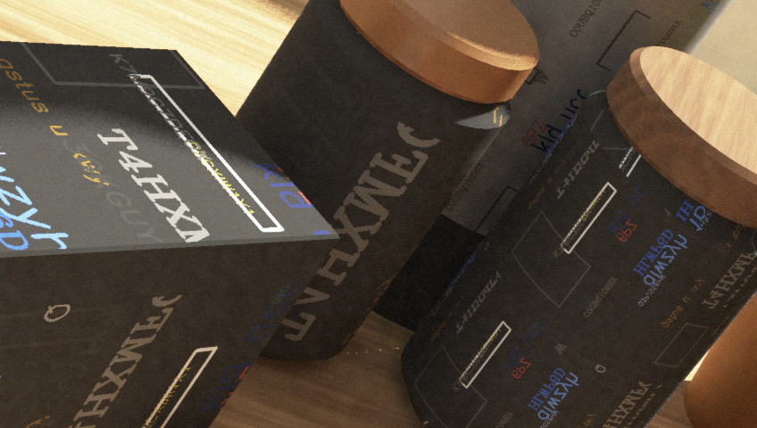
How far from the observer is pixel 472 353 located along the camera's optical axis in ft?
1.94

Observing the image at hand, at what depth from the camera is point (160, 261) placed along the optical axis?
1.545 feet

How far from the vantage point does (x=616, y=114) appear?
56.7cm

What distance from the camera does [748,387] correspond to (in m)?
0.68

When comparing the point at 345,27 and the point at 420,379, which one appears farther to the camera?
the point at 420,379

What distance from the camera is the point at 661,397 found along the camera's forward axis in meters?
0.59

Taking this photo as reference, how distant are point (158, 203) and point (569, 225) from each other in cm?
13.5

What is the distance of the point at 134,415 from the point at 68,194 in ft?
0.25

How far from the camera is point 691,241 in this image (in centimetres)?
55.7

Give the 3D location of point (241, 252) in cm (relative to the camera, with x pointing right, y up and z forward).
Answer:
(-3.2, -0.9, 49.1)

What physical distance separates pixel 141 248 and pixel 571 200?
15.0 cm

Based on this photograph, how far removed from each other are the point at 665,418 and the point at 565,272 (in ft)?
0.47

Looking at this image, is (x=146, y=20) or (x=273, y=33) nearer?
(x=146, y=20)

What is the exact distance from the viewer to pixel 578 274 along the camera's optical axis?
569mm

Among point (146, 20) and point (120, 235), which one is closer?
point (120, 235)

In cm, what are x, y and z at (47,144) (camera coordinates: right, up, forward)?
(-7.4, 1.6, 47.4)

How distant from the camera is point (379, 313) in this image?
646 mm

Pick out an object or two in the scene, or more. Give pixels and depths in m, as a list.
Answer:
- jar [380, 136]: 0.549 m
